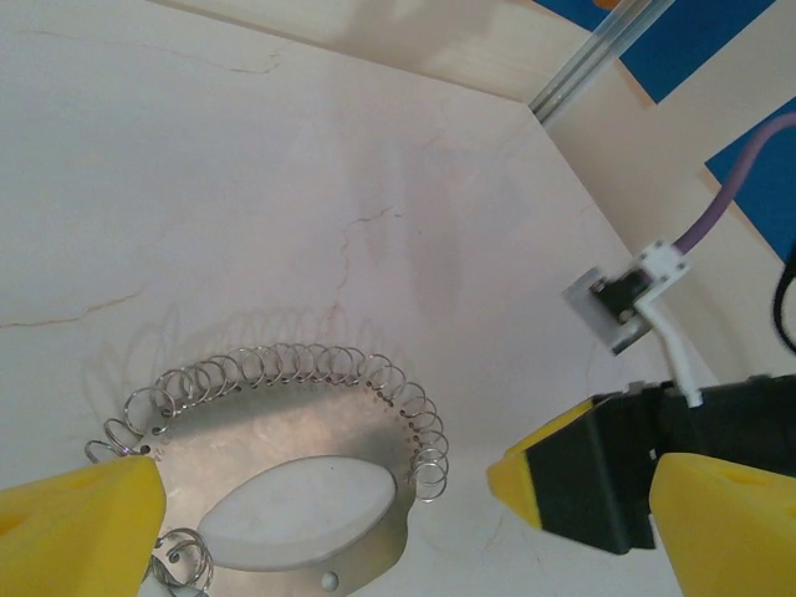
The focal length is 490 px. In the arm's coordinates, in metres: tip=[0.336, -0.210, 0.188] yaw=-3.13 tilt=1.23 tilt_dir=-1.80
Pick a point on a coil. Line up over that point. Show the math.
Coil: pixel (183, 388)
Where the gripper would land: below the picture
Error right in the picture ≈ -0.027 m
Error up in the picture ≈ 0.094 m
Picture right, in the arm's axes = (cos(yaw), sin(yaw)) = (cos(-3.13), sin(-3.13)) = (-1.000, -0.012)
Picture up, in the arm's axes = (-sin(yaw), cos(yaw)) = (0.012, -1.000)
Move = error right * picture right + error up * picture up = -0.027 * (-1.000, -0.012) + 0.094 * (0.012, -1.000) = (0.028, -0.094) m
New position = tip + move = (0.336, -0.210) + (0.028, -0.094) = (0.364, -0.304) m
Distance to move = sqrt(0.028^2 + (-0.094)^2) = 0.098 m
Already lined up (within 0.02 m)? 0.098 >= 0.02, so no
